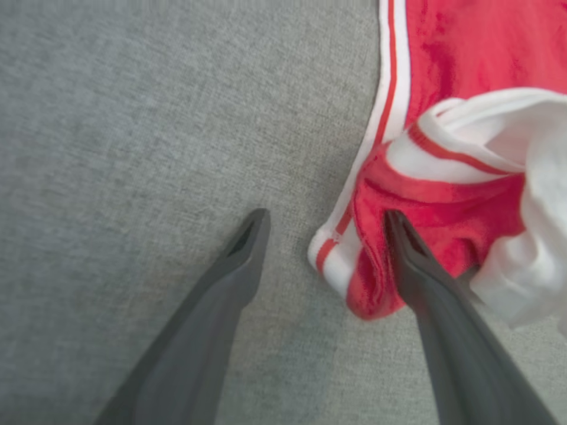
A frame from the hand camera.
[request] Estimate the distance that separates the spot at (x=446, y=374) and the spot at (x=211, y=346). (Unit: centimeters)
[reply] 5 centimeters.
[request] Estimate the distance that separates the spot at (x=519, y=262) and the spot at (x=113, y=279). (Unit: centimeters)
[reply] 12 centimeters.
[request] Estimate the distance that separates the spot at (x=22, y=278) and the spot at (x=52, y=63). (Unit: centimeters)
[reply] 6 centimeters.
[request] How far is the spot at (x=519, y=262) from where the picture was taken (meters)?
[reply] 0.09 meters.
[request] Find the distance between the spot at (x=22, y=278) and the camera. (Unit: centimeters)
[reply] 8 centimeters.
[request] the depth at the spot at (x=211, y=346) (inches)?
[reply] 3 inches.
